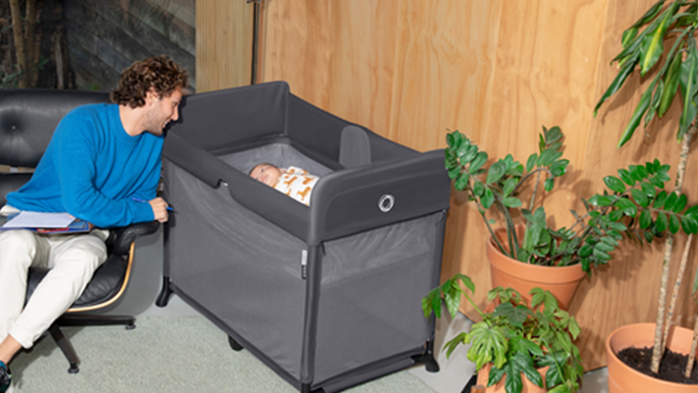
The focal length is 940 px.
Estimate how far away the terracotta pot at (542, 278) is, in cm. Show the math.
Edge pixels: (486, 249), (585, 277)
True size ≈ 32.1 cm
Size in pixels = √((585 - 486)² + (277 - 249)²) = 103 px
Depth = focal length · true size / size in pixels = 940 · 32.1 / 103 = 293.0 cm
